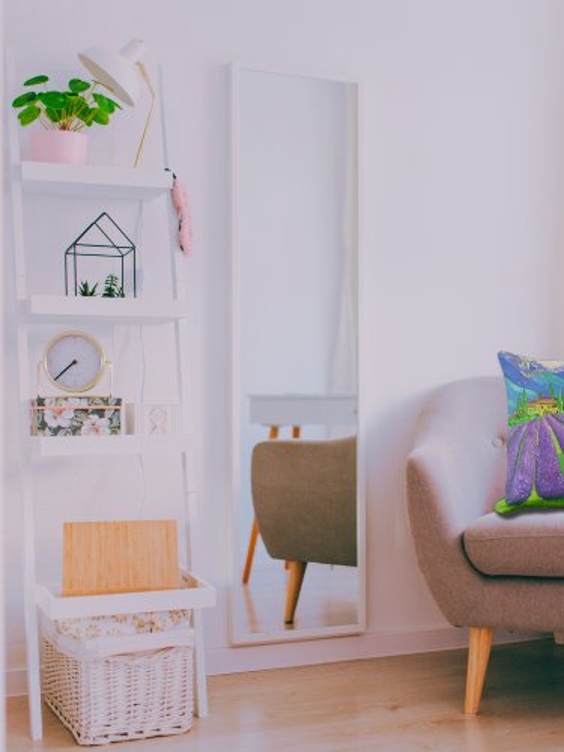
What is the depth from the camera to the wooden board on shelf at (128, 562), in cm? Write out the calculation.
Edges: (62, 559), (178, 555)
Real size across the view ~ 24.9 cm
Apparent size = sqrt((178 - 62)**2 + (559 - 555)**2) = 116 px
Focal length ~ 960 px
Distance = focal length * real size / apparent size = 960 * 24.9 / 116 = 206.1 cm
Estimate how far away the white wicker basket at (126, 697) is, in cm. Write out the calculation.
Edges: (41, 689), (193, 689)
Real size across the view ~ 32.0 cm
Apparent size = 193 - 41 = 152 px
Distance = focal length * real size / apparent size = 960 * 32.0 / 152 = 202.1 cm
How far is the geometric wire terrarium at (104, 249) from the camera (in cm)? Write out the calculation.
Edges: (103, 211), (103, 298)
Real size across the view ~ 21.9 cm
Apparent size = 298 - 211 = 87 px
Distance = focal length * real size / apparent size = 960 * 21.9 / 87 = 241.7 cm
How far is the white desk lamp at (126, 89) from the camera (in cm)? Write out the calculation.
Edges: (81, 51), (139, 165)
Real size across the view ~ 28.3 cm
Apparent size = sqrt((139 - 81)**2 + (165 - 51)**2) = 128 px
Distance = focal length * real size / apparent size = 960 * 28.3 / 128 = 212.2 cm
